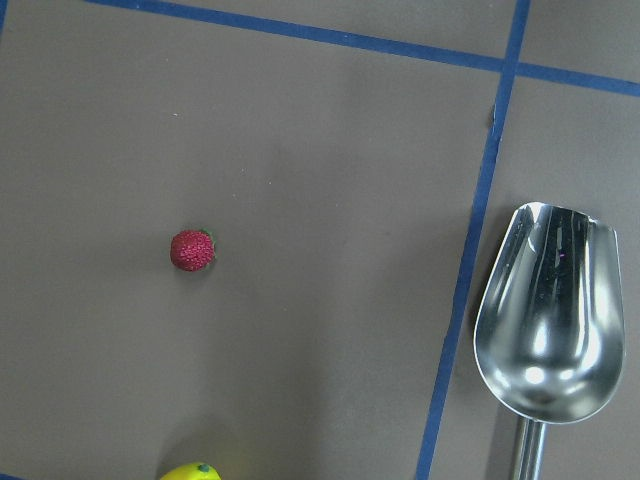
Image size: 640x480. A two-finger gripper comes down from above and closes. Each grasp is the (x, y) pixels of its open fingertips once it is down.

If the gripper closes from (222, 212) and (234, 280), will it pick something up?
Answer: No

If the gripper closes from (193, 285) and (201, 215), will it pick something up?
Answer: Yes

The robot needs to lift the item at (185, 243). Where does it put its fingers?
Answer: [[192, 215], [200, 284]]

